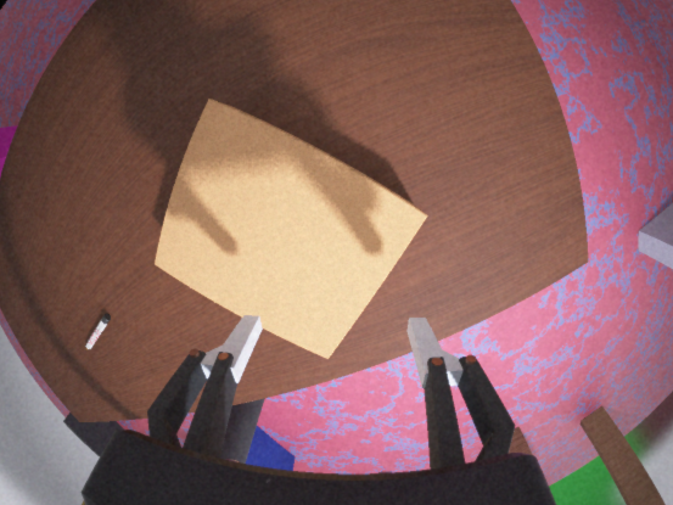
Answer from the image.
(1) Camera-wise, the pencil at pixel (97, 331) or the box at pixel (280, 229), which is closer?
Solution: The box
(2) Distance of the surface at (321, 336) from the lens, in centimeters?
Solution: About 18.2 centimeters
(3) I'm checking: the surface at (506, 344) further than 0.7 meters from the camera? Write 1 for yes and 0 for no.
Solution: 1
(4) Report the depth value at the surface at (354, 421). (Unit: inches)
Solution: About 46.6 inches
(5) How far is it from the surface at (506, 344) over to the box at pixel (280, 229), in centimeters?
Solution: About 121.4 centimeters
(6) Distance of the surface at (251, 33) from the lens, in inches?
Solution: About 5.9 inches
